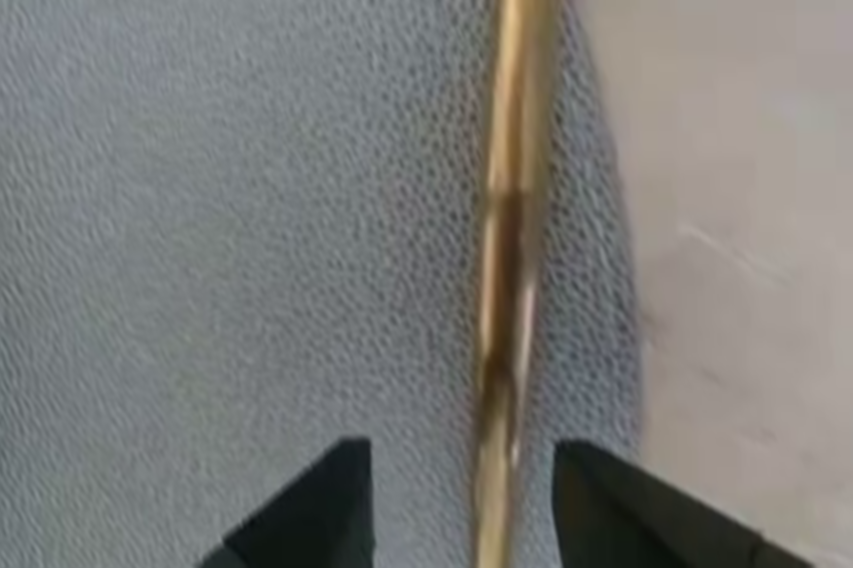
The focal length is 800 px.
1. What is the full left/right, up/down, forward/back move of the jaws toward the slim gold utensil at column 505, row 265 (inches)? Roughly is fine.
0 inches to the right, 1 inch up and 1 inch forward to reach the slim gold utensil at column 505, row 265.
